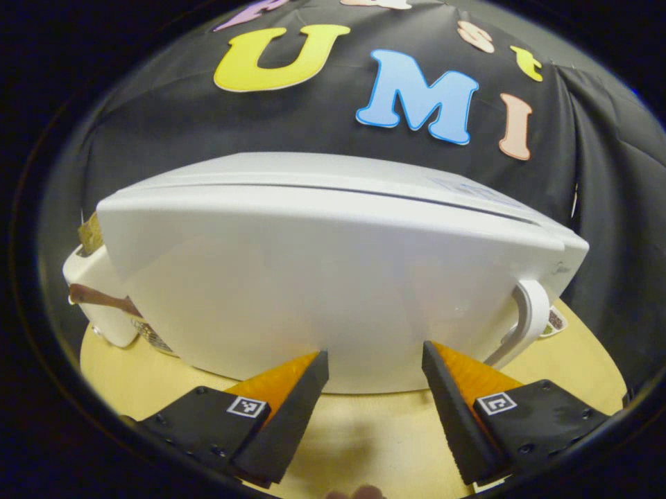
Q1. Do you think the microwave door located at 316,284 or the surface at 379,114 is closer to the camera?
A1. The microwave door located at 316,284 is closer to the camera.

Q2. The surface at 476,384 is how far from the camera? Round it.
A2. It's about 7 centimetres away.

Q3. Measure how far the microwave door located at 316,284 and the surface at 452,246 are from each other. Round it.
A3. About 7 centimetres apart.

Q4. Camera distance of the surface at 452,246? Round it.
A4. It's roughly 9 centimetres from the lens.

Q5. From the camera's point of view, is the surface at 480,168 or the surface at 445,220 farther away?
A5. That's the surface at 480,168.

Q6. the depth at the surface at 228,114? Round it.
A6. It's roughly 41 centimetres from the lens.

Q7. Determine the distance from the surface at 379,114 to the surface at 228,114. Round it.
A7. My estimate is 40 centimetres.

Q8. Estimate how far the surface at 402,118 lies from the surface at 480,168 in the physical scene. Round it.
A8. It's about 32 centimetres.

